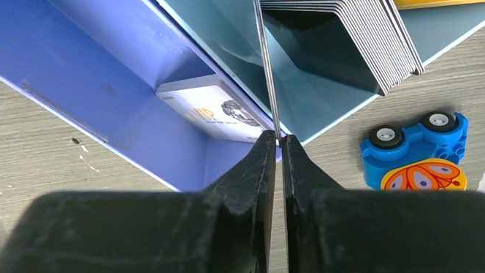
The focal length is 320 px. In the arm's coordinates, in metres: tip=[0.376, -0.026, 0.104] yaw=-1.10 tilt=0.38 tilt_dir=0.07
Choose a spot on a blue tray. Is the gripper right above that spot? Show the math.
Blue tray: at (61, 5)
Spot straight below the gripper: (273, 116)
Gap right in the picture: about -0.117 m
Gap up in the picture: about 0.045 m
Picture right, in the arm's axes = (cos(yaw), sin(yaw)) = (cos(-1.10), sin(-1.10)) = (0.454, -0.891)
Picture up, in the arm's axes = (-sin(yaw), cos(yaw)) = (0.891, 0.454)
Move = gap right * picture right + gap up * picture up = -0.117 * (0.454, -0.891) + 0.045 * (0.891, 0.454) = (-0.013, 0.125) m
Goal = tip + move = (0.376, -0.026) + (-0.013, 0.125) = (0.363, 0.099) m
Length of the move = sqrt((-0.013)^2 + 0.125^2) = 0.126 m
Lined up (within 0.02 m)? 0.126 >= 0.02, so no
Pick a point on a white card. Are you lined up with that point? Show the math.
White card: at (207, 107)
Spot straight below the gripper: (273, 116)
Gap right in the picture: about -0.037 m
Gap up in the picture: about -0.010 m, after correcting for the viewing angle (in raw pixels, the point is above the landing spot)
Picture right, in the arm's axes = (cos(yaw), sin(yaw)) = (cos(-1.10), sin(-1.10)) = (0.454, -0.891)
Picture up, in the arm's axes = (-sin(yaw), cos(yaw)) = (0.891, 0.454)
Move = gap right * picture right + gap up * picture up = -0.037 * (0.454, -0.891) + (-0.010) * (0.891, 0.454) = (-0.026, 0.028) m
Goal = tip + move = (0.376, -0.026) + (-0.026, 0.028) = (0.350, 0.002) m
Length of the move = sqrt((-0.026)^2 + 0.028^2) = 0.038 m
Lined up (within 0.02 m)? 0.038 >= 0.02, so no
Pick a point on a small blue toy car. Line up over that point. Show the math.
Small blue toy car: at (411, 137)
Spot straight below the gripper: (273, 116)
Gap right in the picture: about 0.126 m
Gap up in the picture: about -0.071 m
Picture right, in the arm's axes = (cos(yaw), sin(yaw)) = (cos(-1.10), sin(-1.10)) = (0.454, -0.891)
Picture up, in the arm's axes = (-sin(yaw), cos(yaw)) = (0.891, 0.454)
Move = gap right * picture right + gap up * picture up = 0.126 * (0.454, -0.891) + (-0.071) * (0.891, 0.454) = (-0.006, -0.145) m
Goal = tip + move = (0.376, -0.026) + (-0.006, -0.145) = (0.370, -0.171) m
Length of the move = sqrt((-0.006)^2 + (-0.145)^2) = 0.145 m
Lined up to begin with (within 0.02 m)? 0.145 >= 0.02, so no
